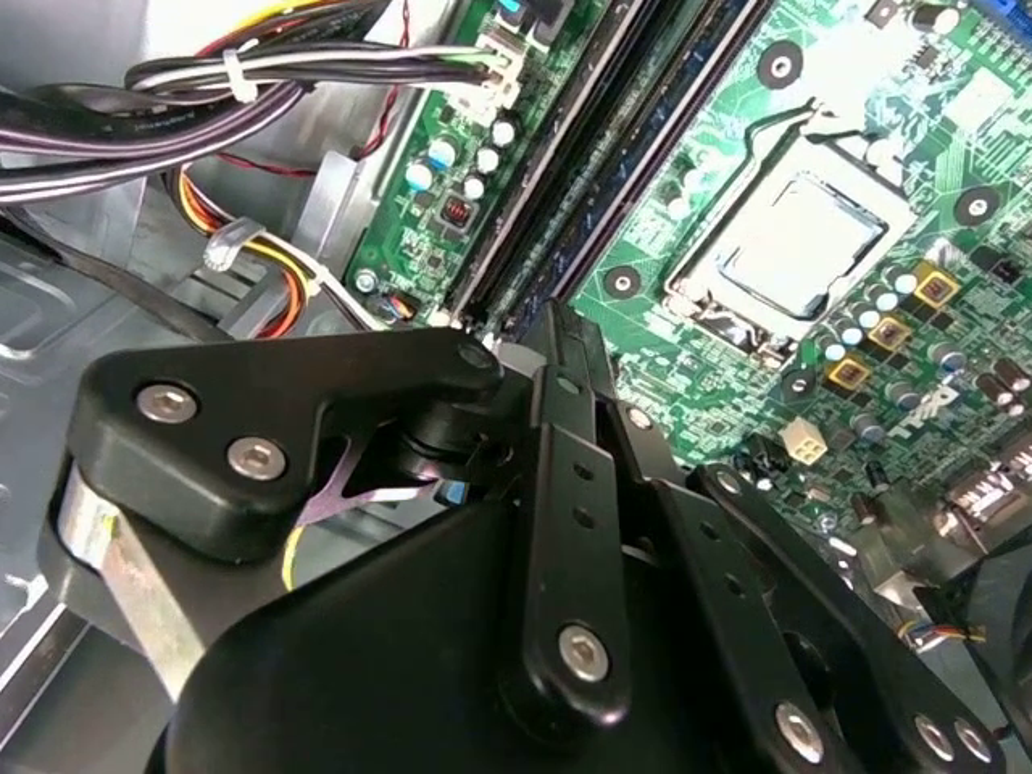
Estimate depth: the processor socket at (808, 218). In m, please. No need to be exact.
0.19
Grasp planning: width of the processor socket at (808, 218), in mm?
65
